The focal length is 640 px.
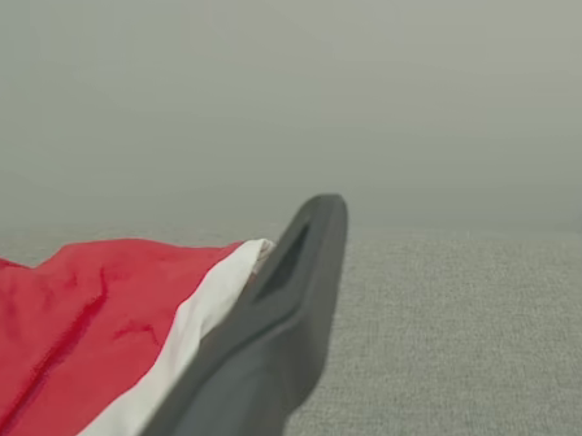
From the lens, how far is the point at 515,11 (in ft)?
2.203

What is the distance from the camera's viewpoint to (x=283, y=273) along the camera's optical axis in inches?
3.77

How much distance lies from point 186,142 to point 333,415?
59.9cm

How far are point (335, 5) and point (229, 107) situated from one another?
0.592 ft

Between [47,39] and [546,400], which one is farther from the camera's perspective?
[47,39]

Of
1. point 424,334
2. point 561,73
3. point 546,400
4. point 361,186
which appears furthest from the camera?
point 361,186

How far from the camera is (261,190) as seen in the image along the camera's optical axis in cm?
84.8

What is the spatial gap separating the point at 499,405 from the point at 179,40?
623 millimetres

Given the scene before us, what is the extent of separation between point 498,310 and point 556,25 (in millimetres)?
453

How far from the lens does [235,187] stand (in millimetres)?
855

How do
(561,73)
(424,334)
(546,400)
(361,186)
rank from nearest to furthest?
(546,400) < (424,334) < (561,73) < (361,186)

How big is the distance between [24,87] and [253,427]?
2.816ft

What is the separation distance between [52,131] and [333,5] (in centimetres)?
38.5

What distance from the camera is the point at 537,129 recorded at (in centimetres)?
72.3

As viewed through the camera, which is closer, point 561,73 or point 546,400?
point 546,400

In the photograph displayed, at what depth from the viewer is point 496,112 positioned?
0.727 metres

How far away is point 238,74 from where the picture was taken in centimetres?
78.8

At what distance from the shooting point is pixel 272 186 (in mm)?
843

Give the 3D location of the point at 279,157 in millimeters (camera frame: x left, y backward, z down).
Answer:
(10, -822, -76)

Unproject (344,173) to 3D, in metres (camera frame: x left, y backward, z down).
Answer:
(-0.068, -0.810, -0.057)

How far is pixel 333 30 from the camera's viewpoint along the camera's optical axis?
0.735 meters

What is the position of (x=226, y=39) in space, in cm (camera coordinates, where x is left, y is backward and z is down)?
(6.8, -77.1, -20.5)

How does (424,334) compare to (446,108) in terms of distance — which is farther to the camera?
(446,108)
